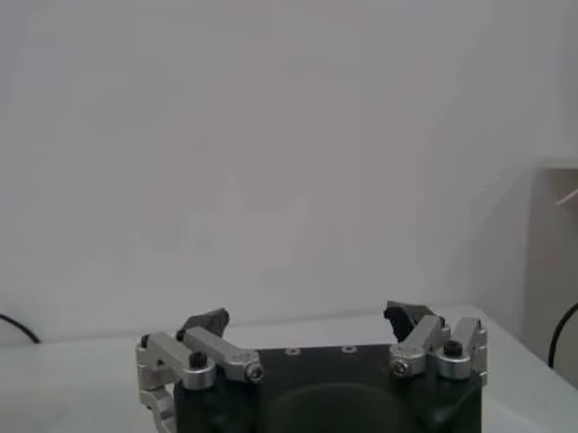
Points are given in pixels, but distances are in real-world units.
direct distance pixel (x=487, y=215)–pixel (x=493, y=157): 8.9 cm.
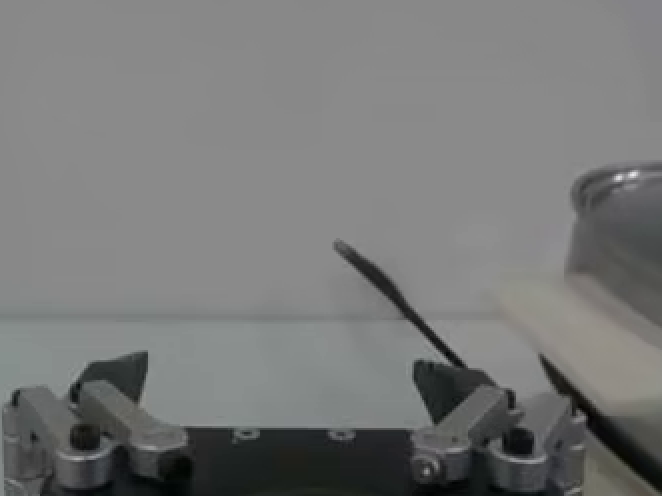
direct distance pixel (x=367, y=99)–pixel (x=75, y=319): 31.9 cm.
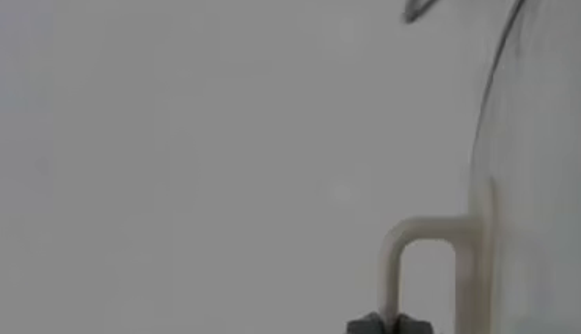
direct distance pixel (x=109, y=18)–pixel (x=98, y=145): 12.0 cm.
